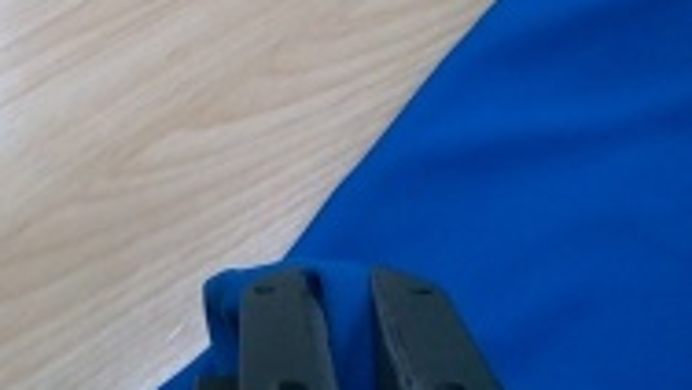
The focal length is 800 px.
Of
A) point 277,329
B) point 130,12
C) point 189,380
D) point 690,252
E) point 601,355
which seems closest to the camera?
point 277,329

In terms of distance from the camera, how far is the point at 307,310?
0.096m

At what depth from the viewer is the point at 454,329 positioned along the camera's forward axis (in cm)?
9.1

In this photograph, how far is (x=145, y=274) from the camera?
0.178 meters

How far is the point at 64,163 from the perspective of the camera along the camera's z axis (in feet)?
0.642

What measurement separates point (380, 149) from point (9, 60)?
0.344ft

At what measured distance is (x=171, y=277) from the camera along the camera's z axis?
0.584 feet

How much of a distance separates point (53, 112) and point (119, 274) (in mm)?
55

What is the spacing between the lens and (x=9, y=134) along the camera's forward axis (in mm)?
200

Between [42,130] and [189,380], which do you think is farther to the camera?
[42,130]

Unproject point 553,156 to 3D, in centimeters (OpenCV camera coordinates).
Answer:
(5.3, -0.9, 21.4)

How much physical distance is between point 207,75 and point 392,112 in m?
0.051

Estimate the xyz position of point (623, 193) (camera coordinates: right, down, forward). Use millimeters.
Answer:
(69, 0, 209)

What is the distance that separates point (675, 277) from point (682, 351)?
20 mm

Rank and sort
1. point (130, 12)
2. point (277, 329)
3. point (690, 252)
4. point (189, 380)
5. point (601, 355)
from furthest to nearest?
point (130, 12) → point (690, 252) → point (601, 355) → point (189, 380) → point (277, 329)

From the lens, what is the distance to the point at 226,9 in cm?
24.0

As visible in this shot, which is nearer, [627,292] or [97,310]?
[97,310]

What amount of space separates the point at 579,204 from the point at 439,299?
11.7 cm

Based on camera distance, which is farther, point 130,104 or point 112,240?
point 130,104

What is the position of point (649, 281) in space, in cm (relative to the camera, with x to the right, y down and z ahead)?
(7.0, 2.1, 19.3)

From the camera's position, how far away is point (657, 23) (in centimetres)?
24.7

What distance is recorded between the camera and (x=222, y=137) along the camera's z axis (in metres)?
0.207

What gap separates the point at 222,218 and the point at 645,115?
0.388ft
